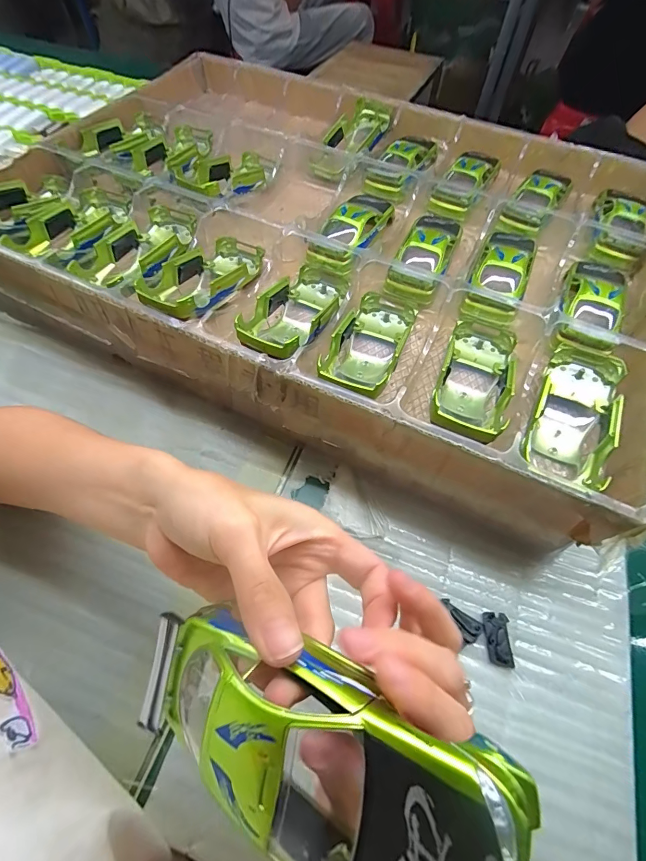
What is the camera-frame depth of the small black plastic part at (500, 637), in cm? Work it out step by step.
Edge pixels: (494, 612), (501, 668)
Physical size across the view ~ 4.0 cm
Size in pixels = sqrt((501 - 494)**2 + (668 - 612)**2) = 56 px
Focal length ~ 390 px
Depth = focal length * physical size / size in pixels = 390 * 4.0 / 56 = 27.9 cm
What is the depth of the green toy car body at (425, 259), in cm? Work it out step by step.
Edge pixels: (443, 217), (404, 298)
Physical size across the view ~ 8.9 cm
Size in pixels = sqrt((443 - 404)**2 + (298 - 217)**2) = 90 px
Depth = focal length * physical size / size in pixels = 390 * 8.9 / 90 = 38.6 cm
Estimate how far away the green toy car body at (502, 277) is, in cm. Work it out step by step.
Edge pixels: (512, 233), (488, 321)
Physical size across the view ~ 8.6 cm
Size in pixels = sqrt((512 - 488)**2 + (321 - 233)**2) = 91 px
Depth = focal length * physical size / size in pixels = 390 * 8.6 / 91 = 36.9 cm
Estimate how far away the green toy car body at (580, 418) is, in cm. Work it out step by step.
Edge pixels: (590, 351), (562, 479)
Physical size across the view ~ 10.1 cm
Size in pixels = sqrt((590 - 562)**2 + (479 - 351)**2) = 131 px
Depth = focal length * physical size / size in pixels = 390 * 10.1 / 131 = 30.1 cm
